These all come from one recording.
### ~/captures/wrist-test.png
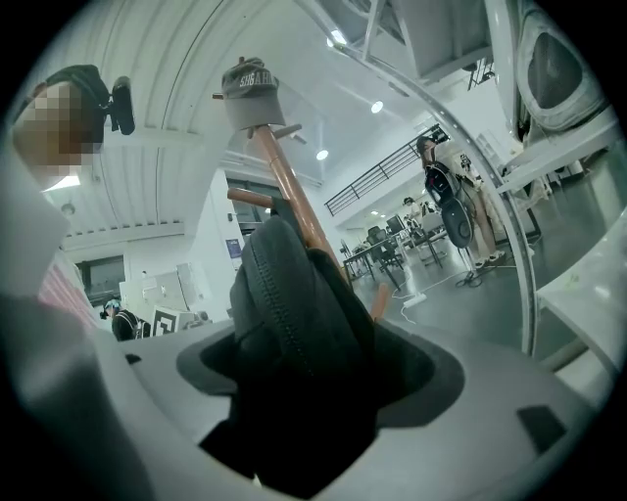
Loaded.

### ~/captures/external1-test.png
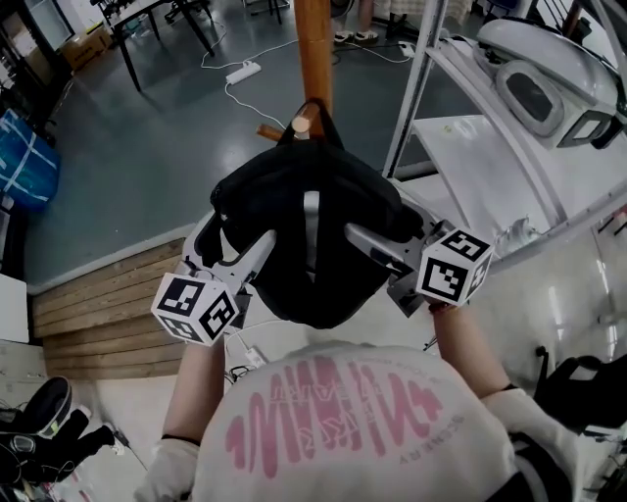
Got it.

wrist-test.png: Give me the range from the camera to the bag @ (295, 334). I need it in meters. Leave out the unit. 0.08
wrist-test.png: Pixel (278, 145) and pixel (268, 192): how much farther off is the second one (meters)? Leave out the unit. 4.87
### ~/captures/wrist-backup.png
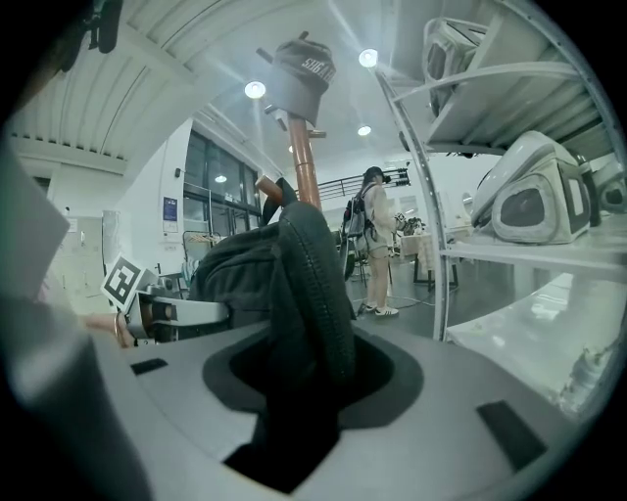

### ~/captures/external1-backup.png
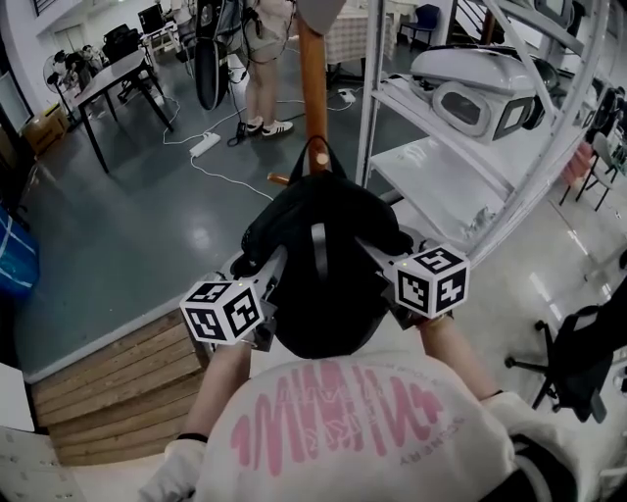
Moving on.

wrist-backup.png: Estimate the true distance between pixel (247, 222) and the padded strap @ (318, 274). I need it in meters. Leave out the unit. 5.35
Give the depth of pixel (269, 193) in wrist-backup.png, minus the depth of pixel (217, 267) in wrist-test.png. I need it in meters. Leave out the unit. -2.41
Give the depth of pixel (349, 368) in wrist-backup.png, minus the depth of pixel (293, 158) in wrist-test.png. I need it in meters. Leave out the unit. -4.63
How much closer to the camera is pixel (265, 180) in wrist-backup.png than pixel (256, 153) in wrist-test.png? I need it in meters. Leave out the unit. 3.86
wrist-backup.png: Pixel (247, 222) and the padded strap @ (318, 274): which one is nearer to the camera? padded strap @ (318, 274)
